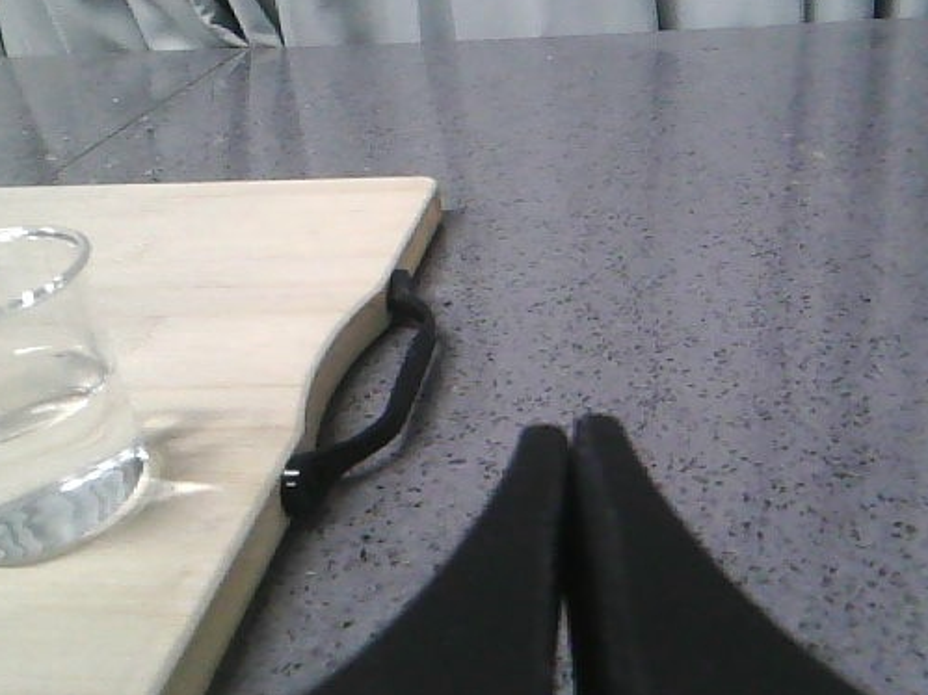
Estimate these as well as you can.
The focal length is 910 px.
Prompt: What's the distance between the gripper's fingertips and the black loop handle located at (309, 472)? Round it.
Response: 5 inches

